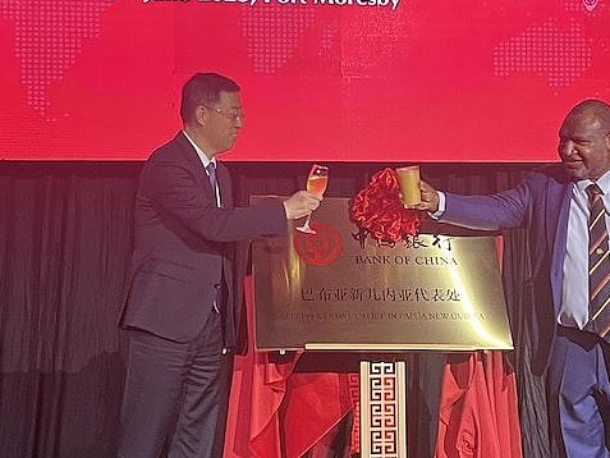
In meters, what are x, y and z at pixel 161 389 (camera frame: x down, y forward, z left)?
(0.50, 3.95, 0.45)

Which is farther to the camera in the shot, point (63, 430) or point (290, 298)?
point (63, 430)

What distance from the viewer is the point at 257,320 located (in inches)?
151

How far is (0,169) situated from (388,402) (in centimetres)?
215

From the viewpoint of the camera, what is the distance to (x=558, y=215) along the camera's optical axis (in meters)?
4.03

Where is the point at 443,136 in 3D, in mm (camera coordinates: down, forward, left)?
(-374, 4994, -557)

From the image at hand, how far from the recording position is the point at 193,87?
13.1ft

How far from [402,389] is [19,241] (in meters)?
2.06

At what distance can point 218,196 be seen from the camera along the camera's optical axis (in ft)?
13.3

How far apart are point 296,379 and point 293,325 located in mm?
560

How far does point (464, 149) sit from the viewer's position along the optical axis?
5.01 metres

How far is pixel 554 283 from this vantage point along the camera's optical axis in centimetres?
401

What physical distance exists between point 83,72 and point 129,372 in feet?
4.61

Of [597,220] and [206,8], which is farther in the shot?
[206,8]

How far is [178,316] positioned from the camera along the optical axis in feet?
12.9

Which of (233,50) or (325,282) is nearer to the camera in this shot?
(325,282)

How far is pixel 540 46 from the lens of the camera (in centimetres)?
504

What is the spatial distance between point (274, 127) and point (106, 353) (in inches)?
48.6

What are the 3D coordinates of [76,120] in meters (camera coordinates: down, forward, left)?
(-0.42, 4.86, 0.89)

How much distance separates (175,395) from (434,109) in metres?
1.71

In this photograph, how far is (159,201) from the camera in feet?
12.9
